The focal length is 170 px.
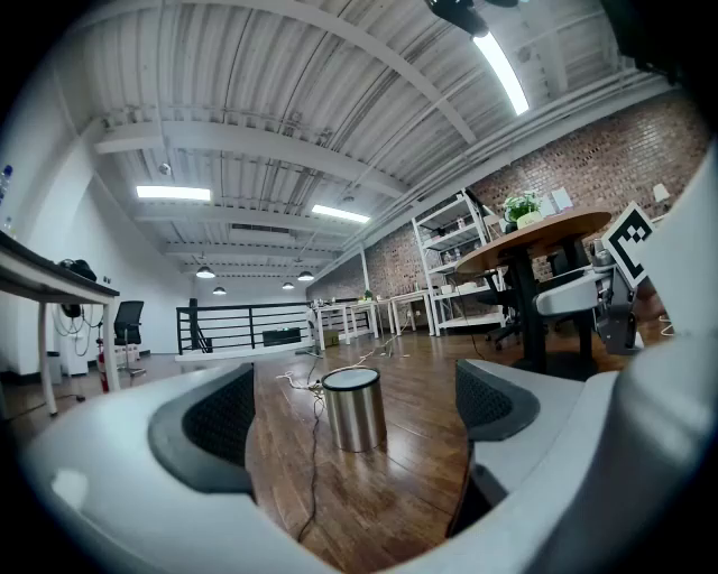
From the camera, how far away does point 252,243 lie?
4.515 meters

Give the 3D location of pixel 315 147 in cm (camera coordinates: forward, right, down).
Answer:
(202.1, -61.3, -195.4)

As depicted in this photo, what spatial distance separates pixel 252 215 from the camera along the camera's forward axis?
3.071 metres

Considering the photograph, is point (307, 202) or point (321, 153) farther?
point (307, 202)

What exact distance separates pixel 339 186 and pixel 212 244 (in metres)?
3.900

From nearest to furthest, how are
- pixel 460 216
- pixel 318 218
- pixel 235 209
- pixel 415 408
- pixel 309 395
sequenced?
pixel 415 408 < pixel 309 395 < pixel 460 216 < pixel 235 209 < pixel 318 218

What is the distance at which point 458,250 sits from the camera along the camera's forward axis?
2258 mm

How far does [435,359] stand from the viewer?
1440 mm

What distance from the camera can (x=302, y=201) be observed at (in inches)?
127.95

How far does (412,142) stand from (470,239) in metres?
1.855

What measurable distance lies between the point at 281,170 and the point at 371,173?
60.04 inches

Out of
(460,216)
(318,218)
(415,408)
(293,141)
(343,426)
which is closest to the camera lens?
(343,426)

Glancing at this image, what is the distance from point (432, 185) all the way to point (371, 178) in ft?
3.880

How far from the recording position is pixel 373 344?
268.8 cm

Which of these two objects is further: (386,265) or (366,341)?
(386,265)

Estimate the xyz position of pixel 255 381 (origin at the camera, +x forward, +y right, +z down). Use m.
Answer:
(1.342, -0.987, 0.949)

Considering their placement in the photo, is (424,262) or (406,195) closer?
(424,262)

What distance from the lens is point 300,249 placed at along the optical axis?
541.7cm

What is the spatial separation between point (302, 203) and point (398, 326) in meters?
3.222

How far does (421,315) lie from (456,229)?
1839mm

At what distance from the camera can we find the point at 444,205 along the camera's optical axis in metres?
2.914

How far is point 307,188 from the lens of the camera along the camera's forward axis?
292.6cm

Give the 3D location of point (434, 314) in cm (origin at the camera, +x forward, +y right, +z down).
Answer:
(243.8, 116.3, 48.3)
